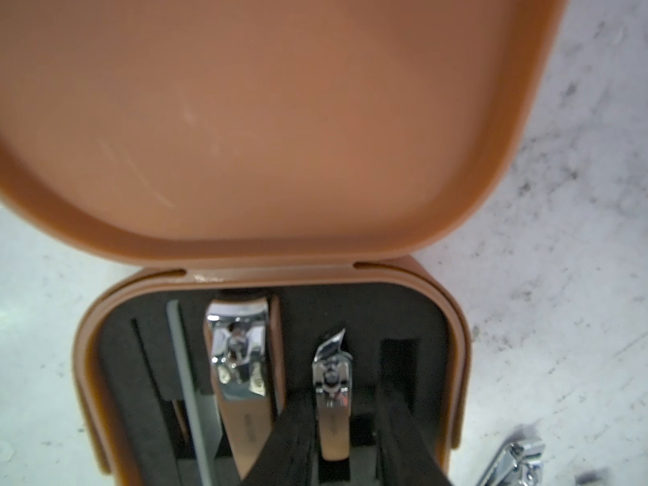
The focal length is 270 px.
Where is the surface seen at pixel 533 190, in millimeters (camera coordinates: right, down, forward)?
(68, -16, 83)

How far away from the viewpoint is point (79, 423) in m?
0.107

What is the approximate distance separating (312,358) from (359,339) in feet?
0.048

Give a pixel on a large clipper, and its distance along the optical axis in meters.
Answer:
[246,379], 0.075 meters

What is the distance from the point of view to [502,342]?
0.100 m

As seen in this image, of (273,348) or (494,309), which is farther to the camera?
(494,309)

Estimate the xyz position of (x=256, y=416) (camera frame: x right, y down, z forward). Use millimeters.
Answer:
(-19, 46, 80)

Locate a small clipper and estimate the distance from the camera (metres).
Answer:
(331, 399), 0.082 metres

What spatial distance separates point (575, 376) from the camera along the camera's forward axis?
10.5 centimetres

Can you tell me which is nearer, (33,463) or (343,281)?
(343,281)

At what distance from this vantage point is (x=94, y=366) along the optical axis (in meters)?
0.079

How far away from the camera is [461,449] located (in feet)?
0.377

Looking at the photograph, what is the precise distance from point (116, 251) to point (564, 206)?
0.426ft

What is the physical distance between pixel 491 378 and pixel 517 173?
74 millimetres

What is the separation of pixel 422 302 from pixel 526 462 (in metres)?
0.094

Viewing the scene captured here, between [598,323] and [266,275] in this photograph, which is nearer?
[266,275]

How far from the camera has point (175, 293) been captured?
0.075m

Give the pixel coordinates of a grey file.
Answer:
(186, 370)

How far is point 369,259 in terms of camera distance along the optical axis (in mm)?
68

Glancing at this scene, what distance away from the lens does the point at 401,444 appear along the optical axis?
0.212 feet
